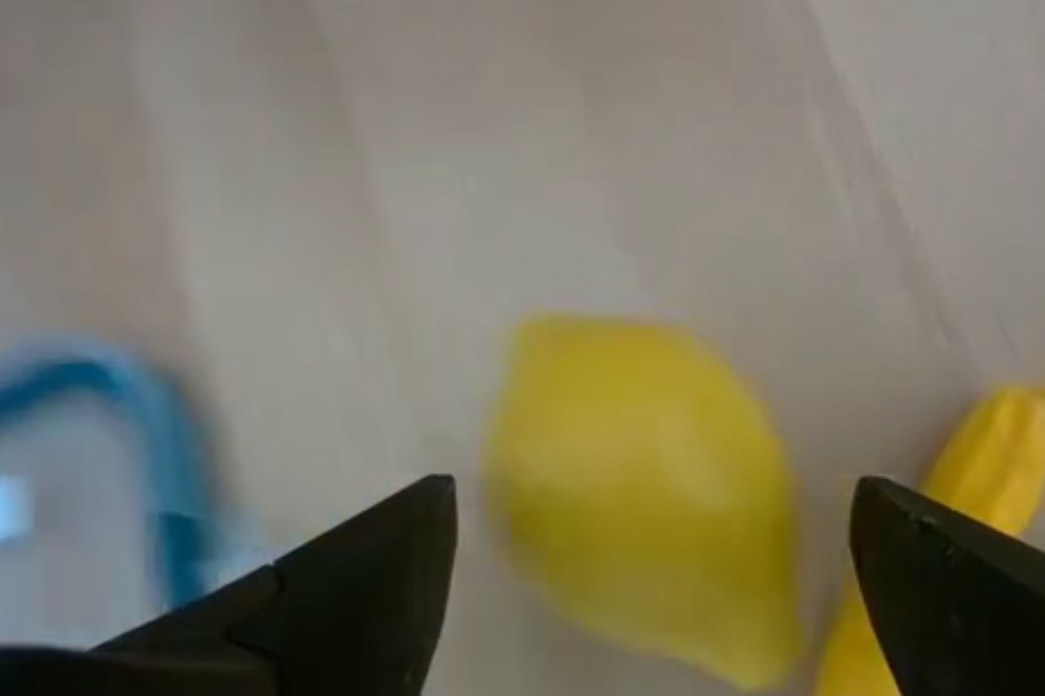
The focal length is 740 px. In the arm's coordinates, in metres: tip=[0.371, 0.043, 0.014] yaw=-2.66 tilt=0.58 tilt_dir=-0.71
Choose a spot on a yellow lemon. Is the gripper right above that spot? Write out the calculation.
Yellow lemon: pixel (642, 523)
Spot straight below the gripper: (670, 510)
Gap right in the image: about -0.005 m
Gap up in the image: about -0.002 m
Image right, in the arm's axes = (cos(yaw), sin(yaw)) = (cos(-2.66), sin(-2.66)) = (-0.886, -0.463)
Image up, in the arm's axes = (-sin(yaw), cos(yaw)) = (0.463, -0.886)
Move = gap right * image right + gap up * image up = -0.005 * (-0.886, -0.463) + (-0.002) * (0.463, -0.886) = (0.004, 0.004) m
New position = tip + move = (0.371, 0.043) + (0.004, 0.004) = (0.375, 0.047) m
Distance to move = sqrt(0.004^2 + 0.004^2) = 0.006 m
Lined up (within 0.02 m)? 0.006 < 0.02, so yes
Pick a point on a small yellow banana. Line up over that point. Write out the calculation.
Small yellow banana: pixel (1002, 459)
Spot straight below the gripper: (670, 510)
Gap right in the image: about 0.048 m
Gap up in the image: about 0.006 m
Image right, in the arm's axes = (cos(yaw), sin(yaw)) = (cos(-2.66), sin(-2.66)) = (-0.886, -0.463)
Image up, in the arm's axes = (-sin(yaw), cos(yaw)) = (0.463, -0.886)
Move = gap right * image right + gap up * image up = 0.048 * (-0.886, -0.463) + 0.006 * (0.463, -0.886) = (-0.040, -0.028) m
New position = tip + move = (0.371, 0.043) + (-0.040, -0.028) = (0.331, 0.015) m
Distance to move = sqrt((-0.040)^2 + (-0.028)^2) = 0.049 m
Lined up before the move (within 0.02 m)? 0.049 >= 0.02, so no
